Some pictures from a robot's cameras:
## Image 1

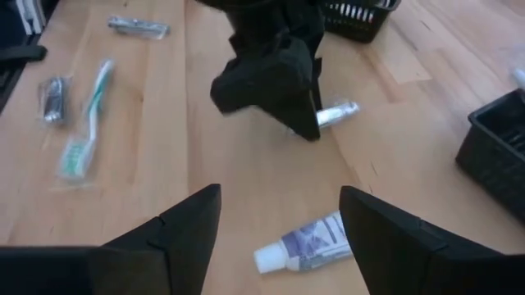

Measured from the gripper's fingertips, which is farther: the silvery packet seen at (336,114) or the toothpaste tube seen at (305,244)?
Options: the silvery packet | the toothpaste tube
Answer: the silvery packet
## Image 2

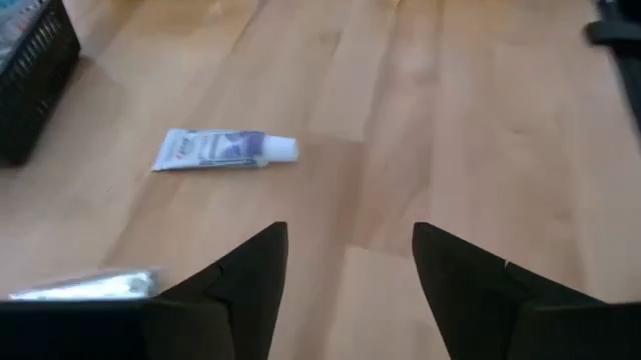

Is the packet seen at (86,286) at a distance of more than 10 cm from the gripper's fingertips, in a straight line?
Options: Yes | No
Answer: Yes
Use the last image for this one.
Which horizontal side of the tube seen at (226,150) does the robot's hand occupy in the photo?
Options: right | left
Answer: right
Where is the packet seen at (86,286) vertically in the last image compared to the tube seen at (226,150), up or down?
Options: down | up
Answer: down
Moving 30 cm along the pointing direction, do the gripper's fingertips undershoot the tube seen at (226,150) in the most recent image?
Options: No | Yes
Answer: No
